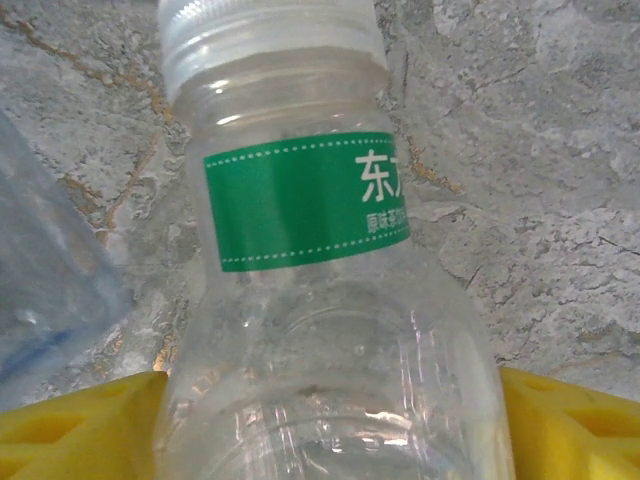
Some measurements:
Prompt: How far back from the lens is pixel [50, 369]? Answer in a sentence.
Response: The camera is separated from pixel [50, 369] by 11 centimeters.

Prompt: Quick check: how far is pixel [505, 259] from pixel [465, 144]? Tell me briefly.
Response: Straight-line distance, pixel [505, 259] to pixel [465, 144]: 3 centimeters.

Prompt: Quick check: how far is pixel [513, 321] from pixel [322, 301]? Answer in a sentence.
Response: Taking depth into account, pixel [513, 321] and pixel [322, 301] are 6 centimeters apart.

Prompt: How far away from the viewer does pixel [322, 301] sit? Answer in a sentence.
Response: The estimated depth of pixel [322, 301] from the camera is 8 centimeters.

Prompt: Camera-to-pixel [37, 248] range? Answer in a sentence.
Response: The camera sees pixel [37, 248] at a depth of 11 centimeters.

